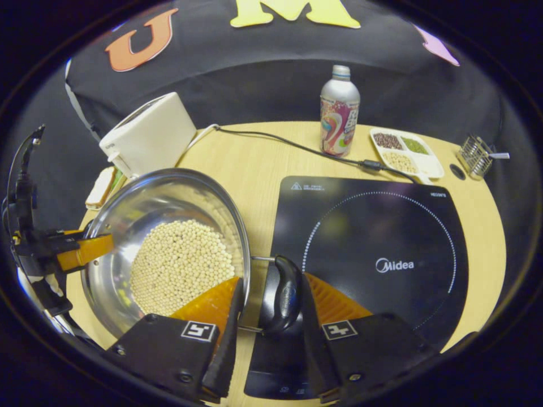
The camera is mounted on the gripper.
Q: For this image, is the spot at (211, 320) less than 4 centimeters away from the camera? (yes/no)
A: no
